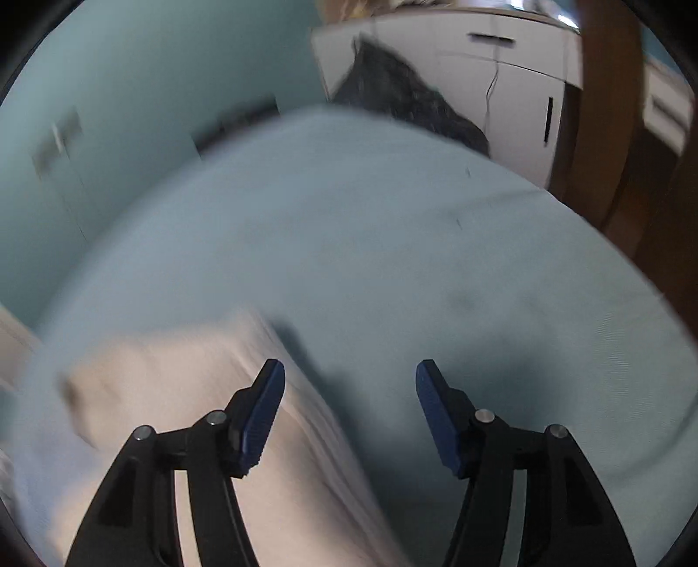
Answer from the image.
Question: Would you say the spot at (467, 263) is behind the spot at (534, 380), depth-wise, from the camera's view?
Answer: Yes

Question: Which one is less deep in the scene, the spot at (175, 281) or the spot at (439, 247)?
Answer: The spot at (439, 247)

Question: What is the direct line distance between the spot at (307, 214) and the spot at (534, 380)? (Unit: m)
Answer: 0.299 metres

Question: Is the spot at (367, 329) less than 0.1 metres away from where the picture was taken?
Answer: No

Question: How far is the spot at (307, 214) from me, looking through this camera? (Unit: m)
Answer: 0.322 metres

Question: Tell me the distance from the camera to the spot at (389, 405). (Unit: m)
Answer: 0.179 metres

